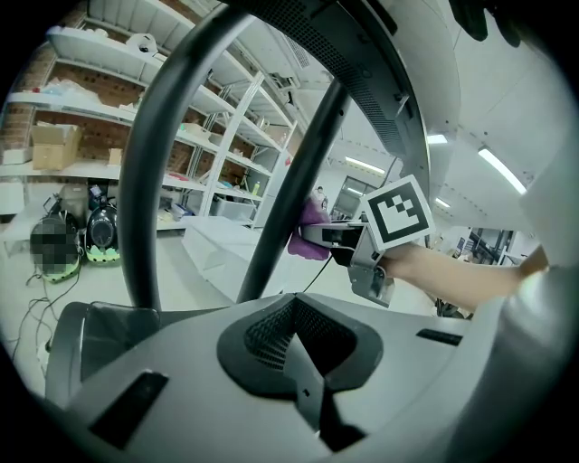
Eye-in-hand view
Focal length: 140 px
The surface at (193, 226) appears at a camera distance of 1.016 meters.
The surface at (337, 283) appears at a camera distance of 1.805 meters.
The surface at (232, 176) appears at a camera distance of 2.159 meters.
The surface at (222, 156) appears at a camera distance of 1.231 meters.
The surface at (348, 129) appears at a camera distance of 2.737 meters.
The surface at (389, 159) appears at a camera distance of 3.065 meters.
